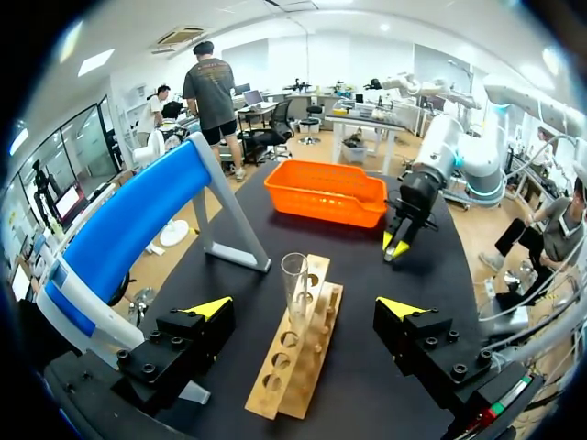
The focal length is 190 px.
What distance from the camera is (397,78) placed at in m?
1.08

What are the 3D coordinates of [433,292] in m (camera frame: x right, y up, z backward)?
(0.269, -0.131, -0.320)

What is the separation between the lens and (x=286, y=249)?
0.42m

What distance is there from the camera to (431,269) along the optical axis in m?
0.36

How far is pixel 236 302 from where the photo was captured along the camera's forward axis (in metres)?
0.33

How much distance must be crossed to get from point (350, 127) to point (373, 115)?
1.76 metres

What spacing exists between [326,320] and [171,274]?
0.36 m

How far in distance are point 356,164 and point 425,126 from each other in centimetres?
288.4

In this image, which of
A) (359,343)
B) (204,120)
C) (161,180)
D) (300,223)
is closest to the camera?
(161,180)

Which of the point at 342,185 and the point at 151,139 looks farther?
the point at 151,139

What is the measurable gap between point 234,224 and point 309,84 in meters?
4.64

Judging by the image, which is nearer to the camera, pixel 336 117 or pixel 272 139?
pixel 336 117

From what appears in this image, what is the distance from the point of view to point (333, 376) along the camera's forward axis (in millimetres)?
233

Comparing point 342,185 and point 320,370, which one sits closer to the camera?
point 320,370

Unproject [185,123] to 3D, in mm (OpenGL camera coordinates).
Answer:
(-1801, 1642, -2278)

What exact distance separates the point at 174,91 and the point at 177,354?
119.84 inches

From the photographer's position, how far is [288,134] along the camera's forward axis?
2.19m

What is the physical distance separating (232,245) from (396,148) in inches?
134.30

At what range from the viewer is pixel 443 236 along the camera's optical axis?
426 millimetres

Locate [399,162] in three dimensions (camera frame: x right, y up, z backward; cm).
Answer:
(143.1, 98.7, -250.3)

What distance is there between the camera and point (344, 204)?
0.42 metres

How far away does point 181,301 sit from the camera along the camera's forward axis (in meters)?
0.32

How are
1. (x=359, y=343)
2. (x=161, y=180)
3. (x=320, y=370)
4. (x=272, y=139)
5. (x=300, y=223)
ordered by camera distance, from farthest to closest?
(x=272, y=139)
(x=300, y=223)
(x=359, y=343)
(x=320, y=370)
(x=161, y=180)
